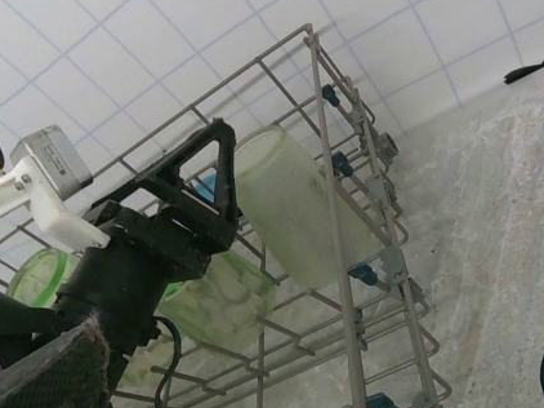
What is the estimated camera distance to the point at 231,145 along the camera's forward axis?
344mm

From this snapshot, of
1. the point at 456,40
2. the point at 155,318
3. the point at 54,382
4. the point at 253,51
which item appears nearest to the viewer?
the point at 54,382

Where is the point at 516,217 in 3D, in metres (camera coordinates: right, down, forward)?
(0.191, 0.011, 0.381)

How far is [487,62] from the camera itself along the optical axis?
500 millimetres

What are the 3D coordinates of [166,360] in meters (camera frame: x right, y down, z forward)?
(-0.096, 0.144, 0.486)

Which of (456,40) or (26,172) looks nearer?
(26,172)

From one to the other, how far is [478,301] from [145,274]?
23.2 centimetres

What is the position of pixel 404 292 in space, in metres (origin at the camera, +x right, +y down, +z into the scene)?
(0.081, 0.054, 0.308)

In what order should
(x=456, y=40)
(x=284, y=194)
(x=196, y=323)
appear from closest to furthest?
(x=284, y=194) < (x=196, y=323) < (x=456, y=40)

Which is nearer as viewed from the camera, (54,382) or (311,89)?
(54,382)

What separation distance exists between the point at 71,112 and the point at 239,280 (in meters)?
0.33

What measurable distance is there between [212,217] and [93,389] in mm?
225

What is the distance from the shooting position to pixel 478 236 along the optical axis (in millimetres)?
394

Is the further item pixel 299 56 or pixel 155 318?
pixel 299 56

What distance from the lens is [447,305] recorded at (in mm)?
376

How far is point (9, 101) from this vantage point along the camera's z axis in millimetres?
609

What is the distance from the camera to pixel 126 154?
62.4 centimetres

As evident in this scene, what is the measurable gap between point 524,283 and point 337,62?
28.9 cm

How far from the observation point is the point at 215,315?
0.40 m

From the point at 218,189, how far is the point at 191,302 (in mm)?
104

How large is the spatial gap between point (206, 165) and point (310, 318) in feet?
0.77

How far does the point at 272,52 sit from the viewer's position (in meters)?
0.52

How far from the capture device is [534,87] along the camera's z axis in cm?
45.8
